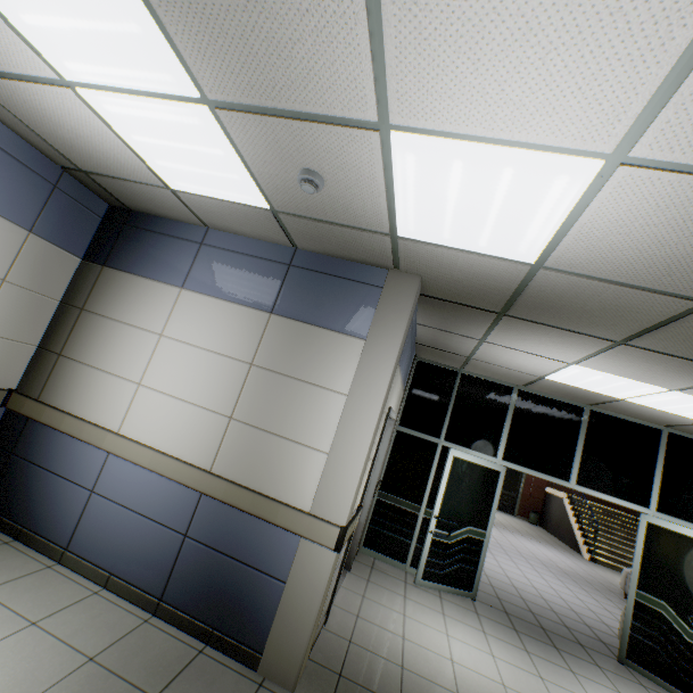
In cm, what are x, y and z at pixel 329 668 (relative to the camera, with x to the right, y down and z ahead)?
(-14, 260, 299)

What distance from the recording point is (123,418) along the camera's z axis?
338 cm

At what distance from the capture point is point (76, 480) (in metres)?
3.31

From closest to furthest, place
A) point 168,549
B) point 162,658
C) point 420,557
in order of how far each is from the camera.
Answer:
point 162,658 < point 168,549 < point 420,557

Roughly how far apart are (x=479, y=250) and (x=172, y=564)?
3.41m

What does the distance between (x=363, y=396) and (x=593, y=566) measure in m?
12.8

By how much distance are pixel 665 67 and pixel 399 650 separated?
454 centimetres

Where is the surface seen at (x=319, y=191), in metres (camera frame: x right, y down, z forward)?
(-0.18, -1.01, 2.34)

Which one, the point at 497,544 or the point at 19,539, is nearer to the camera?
the point at 19,539

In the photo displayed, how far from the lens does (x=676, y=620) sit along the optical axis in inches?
186

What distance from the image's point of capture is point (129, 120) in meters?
2.34

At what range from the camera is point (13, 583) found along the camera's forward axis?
2.75 m

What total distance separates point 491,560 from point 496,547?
1.61 metres

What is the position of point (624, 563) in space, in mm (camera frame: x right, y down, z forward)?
(9107, 7112, 12043)

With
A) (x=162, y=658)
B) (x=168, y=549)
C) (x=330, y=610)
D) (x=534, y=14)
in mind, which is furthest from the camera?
(x=330, y=610)

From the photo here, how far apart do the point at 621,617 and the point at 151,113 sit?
8.11 metres

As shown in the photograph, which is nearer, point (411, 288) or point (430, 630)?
point (411, 288)

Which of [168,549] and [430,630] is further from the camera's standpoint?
[430,630]

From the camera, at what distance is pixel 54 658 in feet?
7.44

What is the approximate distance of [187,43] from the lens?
64.0 inches

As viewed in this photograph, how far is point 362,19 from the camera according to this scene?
129 cm

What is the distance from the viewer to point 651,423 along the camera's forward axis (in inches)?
218

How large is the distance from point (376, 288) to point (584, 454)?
468cm
